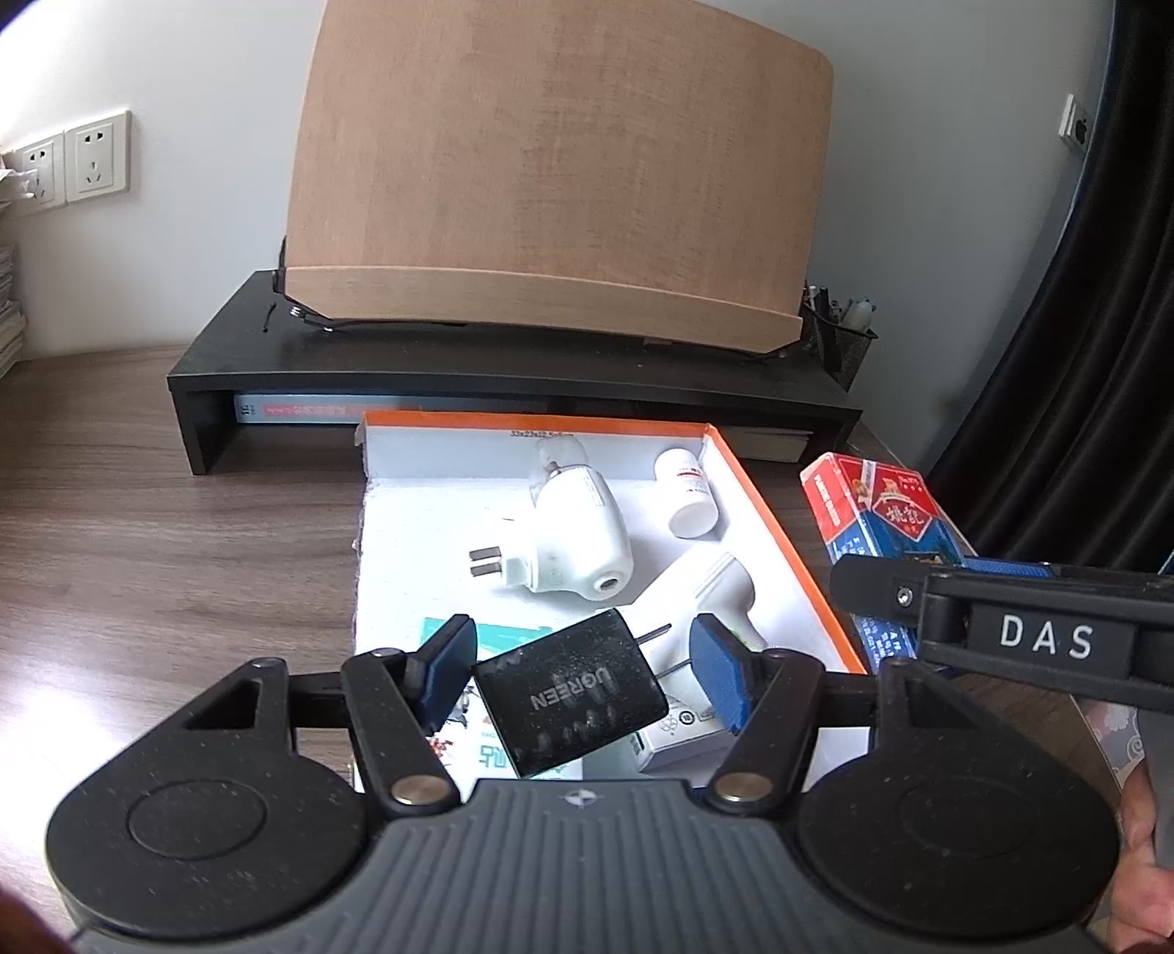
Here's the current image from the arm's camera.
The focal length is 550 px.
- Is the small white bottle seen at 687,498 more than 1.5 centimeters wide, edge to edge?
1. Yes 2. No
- 1
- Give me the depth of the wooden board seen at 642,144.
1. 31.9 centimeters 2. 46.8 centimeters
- 1
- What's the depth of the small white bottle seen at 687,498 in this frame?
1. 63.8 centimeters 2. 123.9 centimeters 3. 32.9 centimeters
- 3
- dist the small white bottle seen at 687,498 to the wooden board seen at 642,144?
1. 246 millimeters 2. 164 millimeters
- 1
